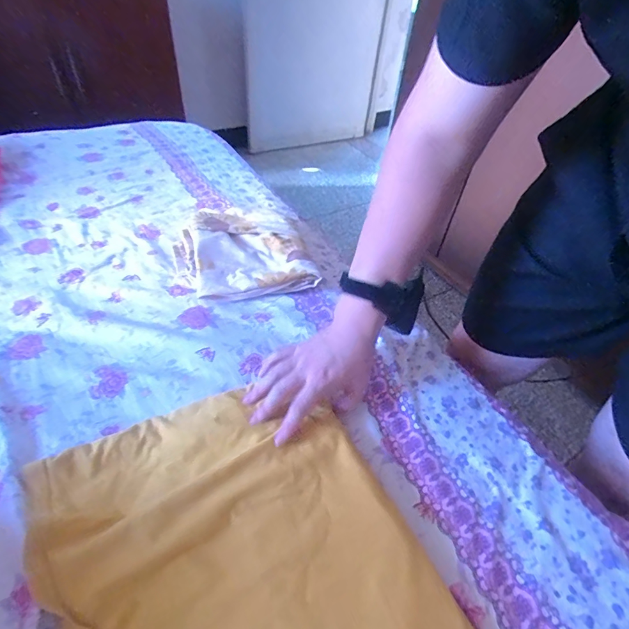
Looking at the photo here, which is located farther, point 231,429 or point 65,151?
point 65,151

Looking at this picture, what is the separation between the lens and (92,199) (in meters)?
0.770

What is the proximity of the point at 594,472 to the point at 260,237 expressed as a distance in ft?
2.074

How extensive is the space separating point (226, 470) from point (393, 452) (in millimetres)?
198

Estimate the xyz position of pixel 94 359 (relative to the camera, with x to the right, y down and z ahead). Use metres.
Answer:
(-0.292, 0.060, 0.506)

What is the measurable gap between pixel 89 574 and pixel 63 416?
0.187 m

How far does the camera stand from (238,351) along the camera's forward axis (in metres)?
0.527

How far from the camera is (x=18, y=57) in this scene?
24.53 inches

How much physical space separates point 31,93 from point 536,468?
1.131 m

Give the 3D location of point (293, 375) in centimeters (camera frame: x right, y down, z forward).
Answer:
(-2.5, 7.1, 44.3)

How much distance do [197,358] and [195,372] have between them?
0.89 inches

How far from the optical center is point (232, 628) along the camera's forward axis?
307mm

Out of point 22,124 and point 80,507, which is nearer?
point 80,507

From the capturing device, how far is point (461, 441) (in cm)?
47.3

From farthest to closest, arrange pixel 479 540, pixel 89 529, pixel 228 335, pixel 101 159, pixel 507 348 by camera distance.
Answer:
pixel 101 159 > pixel 507 348 > pixel 228 335 > pixel 479 540 > pixel 89 529

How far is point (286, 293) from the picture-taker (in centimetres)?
60.5

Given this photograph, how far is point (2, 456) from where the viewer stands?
0.395 meters

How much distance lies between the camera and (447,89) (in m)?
0.356

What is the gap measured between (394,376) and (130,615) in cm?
37.6

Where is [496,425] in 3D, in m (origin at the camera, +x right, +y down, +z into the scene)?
(0.242, 0.148, 0.506)

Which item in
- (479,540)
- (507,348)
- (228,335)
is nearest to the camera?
(479,540)

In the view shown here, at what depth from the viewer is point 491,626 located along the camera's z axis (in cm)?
34.3

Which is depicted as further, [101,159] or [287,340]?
[101,159]
